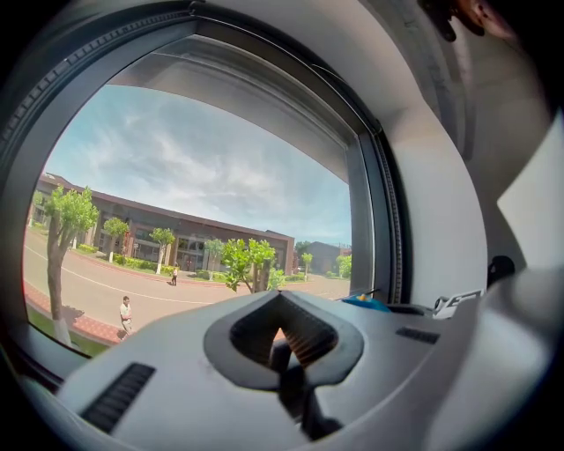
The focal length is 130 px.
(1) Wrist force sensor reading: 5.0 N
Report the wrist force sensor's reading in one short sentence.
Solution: The wrist force sensor reads 5.0 N.
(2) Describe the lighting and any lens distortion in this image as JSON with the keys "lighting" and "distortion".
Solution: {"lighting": "bright daylight outside, dimmer inside", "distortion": "strong fisheye curvature with dark corners"}
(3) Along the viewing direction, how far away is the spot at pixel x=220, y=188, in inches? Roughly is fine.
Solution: The photo places the spot at pixel x=220, y=188 at a depth of 11 in.
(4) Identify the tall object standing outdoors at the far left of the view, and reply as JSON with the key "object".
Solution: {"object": "tree"}
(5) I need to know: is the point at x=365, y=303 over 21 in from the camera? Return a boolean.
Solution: false
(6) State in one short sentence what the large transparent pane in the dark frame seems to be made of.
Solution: It seems to be made of glass.
